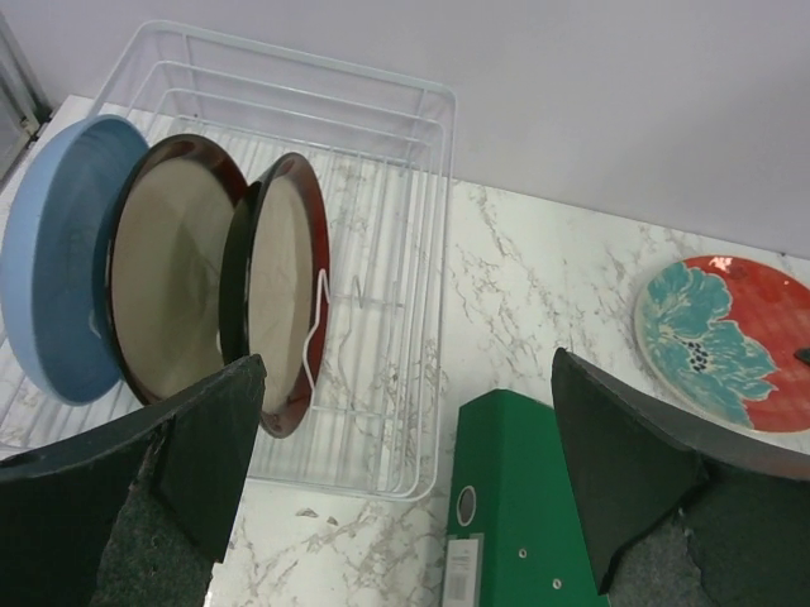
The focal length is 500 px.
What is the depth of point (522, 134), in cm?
53.7
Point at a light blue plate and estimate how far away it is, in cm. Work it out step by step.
Pixel: (52, 290)
Endpoints: (50, 393), (83, 120)
Size in the image = sqrt((83 - 50)^2 + (393 - 120)^2) = 275 px
Actual size ≈ 16.6 cm
Distance from the camera = focal length * actual size / size in the image = 500 * 16.6 / 275 = 30.2 cm
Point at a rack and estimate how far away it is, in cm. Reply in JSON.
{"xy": [372, 129], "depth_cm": 54.9}
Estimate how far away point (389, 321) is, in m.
0.49
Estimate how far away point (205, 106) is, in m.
0.54
